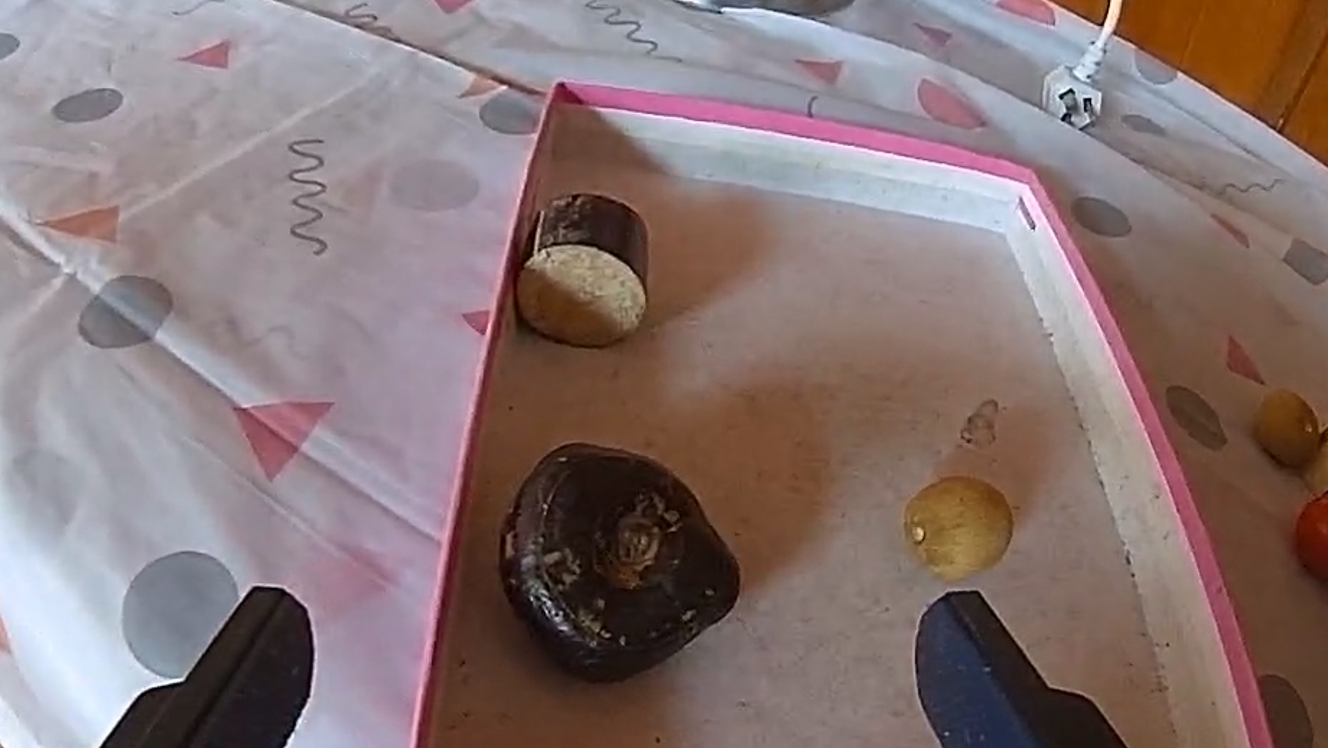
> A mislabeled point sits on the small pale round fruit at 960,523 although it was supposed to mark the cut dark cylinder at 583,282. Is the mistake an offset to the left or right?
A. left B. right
B.
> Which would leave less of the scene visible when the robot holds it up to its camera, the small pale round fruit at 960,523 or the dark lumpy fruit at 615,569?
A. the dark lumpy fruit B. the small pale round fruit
A.
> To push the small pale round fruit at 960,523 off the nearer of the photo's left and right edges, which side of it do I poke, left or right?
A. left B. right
A.
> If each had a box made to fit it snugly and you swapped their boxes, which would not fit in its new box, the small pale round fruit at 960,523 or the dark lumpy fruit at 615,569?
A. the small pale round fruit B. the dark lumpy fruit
B.
